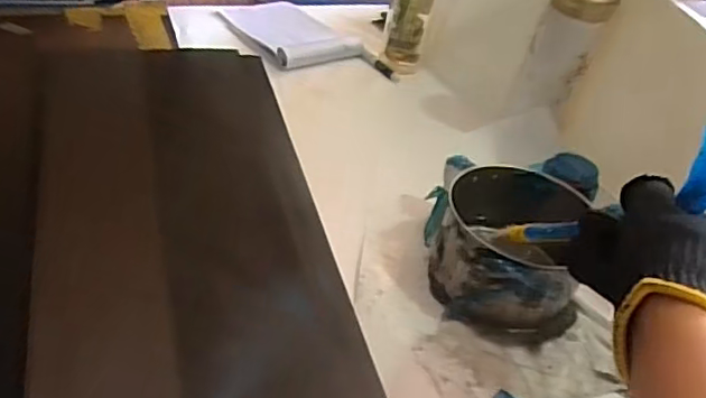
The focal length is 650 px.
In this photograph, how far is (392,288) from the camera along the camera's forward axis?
598 millimetres

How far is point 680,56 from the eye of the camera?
0.656 m

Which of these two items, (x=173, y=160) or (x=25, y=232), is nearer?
(x=25, y=232)

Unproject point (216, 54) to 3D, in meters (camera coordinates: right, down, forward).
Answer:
(-0.191, -0.203, 0.894)

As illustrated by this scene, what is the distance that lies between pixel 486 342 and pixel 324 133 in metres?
0.343

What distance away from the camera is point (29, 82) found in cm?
76.5

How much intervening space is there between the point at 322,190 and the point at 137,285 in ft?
0.765

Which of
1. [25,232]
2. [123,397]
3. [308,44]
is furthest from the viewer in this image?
[308,44]

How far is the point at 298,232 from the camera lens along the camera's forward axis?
64.4 cm

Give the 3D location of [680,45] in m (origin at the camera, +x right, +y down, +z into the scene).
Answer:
(0.317, -0.149, 0.653)

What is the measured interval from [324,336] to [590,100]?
1.431ft

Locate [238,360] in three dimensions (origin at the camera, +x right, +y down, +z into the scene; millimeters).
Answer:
(-92, 129, 514)

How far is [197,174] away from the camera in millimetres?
691

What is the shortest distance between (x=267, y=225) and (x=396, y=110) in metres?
0.298

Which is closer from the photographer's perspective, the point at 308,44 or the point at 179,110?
the point at 179,110

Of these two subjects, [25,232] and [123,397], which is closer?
[123,397]

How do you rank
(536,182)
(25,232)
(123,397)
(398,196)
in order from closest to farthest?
(123,397) → (25,232) → (536,182) → (398,196)

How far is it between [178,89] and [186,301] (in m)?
0.355

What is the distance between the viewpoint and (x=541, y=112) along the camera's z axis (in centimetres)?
77.0

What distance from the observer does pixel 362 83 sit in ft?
2.922

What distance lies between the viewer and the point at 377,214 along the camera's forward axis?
0.684 m

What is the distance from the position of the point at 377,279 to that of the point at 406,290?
1.13 inches

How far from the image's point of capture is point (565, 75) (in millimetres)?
745
